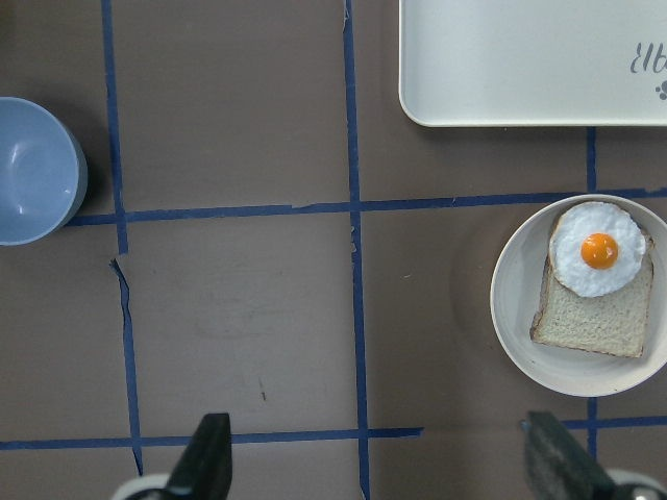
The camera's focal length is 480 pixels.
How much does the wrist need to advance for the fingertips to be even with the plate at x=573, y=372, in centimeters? Approx. 32.1 cm.
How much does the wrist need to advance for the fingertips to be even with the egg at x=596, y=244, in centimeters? Approx. 30.2 cm.
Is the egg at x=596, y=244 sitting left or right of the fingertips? For the egg at x=596, y=244, it's right.
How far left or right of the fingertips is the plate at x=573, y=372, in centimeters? It comes to 22.9 cm to the right.
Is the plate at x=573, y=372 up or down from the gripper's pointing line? Shift down.
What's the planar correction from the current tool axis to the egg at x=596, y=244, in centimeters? It's 23.5 cm to the right and 3.3 cm up in the gripper's frame.
